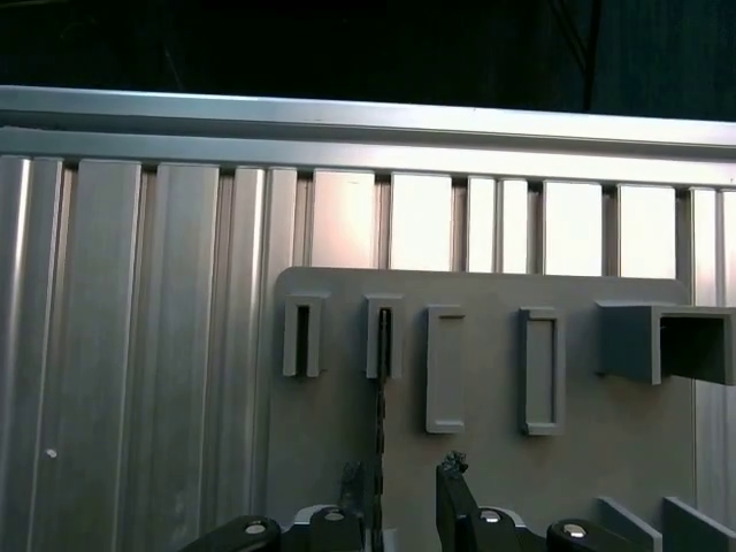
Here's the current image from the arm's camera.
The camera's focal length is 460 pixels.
Input: i need the depth for the grey fixture plate @ <495, 484>
Output: Roughly 8.6 inches.
Input: Find the distance between the spot at <628, 202> and the camera.
Output: Estimated at 9.3 inches.
Input: At what distance from the camera does the spot at <362, 47> appear?
Output: Depth: 41.6 inches.
Input: Tell me the distance from the viewpoint to the spot at <101, 459>.
Output: I'd say 8.6 inches.
Input: Find out if the spot at <487, 277> is farther than 20 inches from the camera
Write 1 for yes and 0 for no.
Output: 0
Input: Is the spot at <290, 192> less than 5 inches from the camera? Write 1 for yes and 0 for no.
Output: 0
Input: For this image, determine the depth of the spot at <35, 263>.
Output: Close to 8.8 inches.
